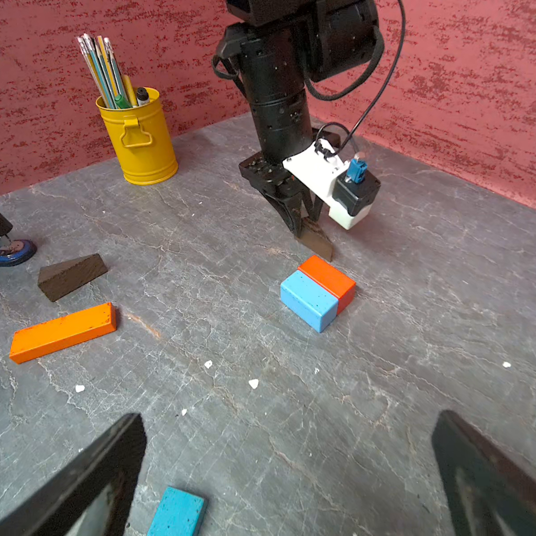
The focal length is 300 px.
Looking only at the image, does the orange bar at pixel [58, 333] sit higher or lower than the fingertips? Higher
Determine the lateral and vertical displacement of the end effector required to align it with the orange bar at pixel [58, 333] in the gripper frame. 22.5 centimeters left / 10.4 centimeters down
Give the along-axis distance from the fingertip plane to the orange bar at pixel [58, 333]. Around 17.2 centimeters
